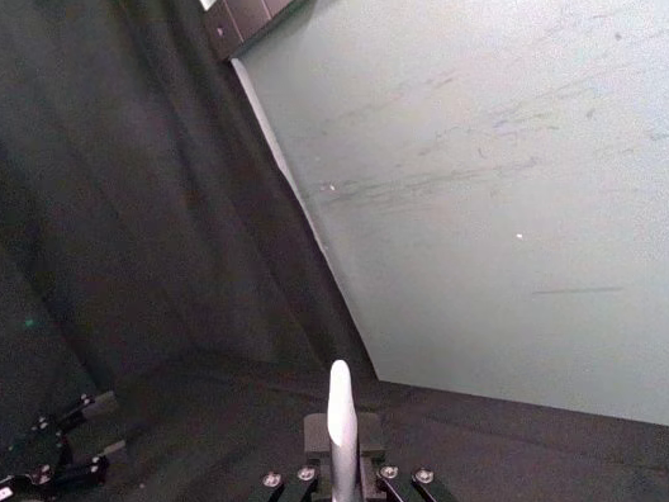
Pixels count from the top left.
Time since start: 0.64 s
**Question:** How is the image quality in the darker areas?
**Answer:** Dim and grainy

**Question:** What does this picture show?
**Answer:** A pale gripper finger points toward a scuffed light grey surface bordered by black fabric, with some dark mechanical parts at the lower left.

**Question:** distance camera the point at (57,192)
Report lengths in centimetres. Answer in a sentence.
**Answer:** The point at (57,192) lies at roughly 85.5 cm from the camera.

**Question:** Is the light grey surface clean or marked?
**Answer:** It is marked with dark scuffs and streaks.

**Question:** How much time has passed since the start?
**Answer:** 0.64 s have passed since the start.

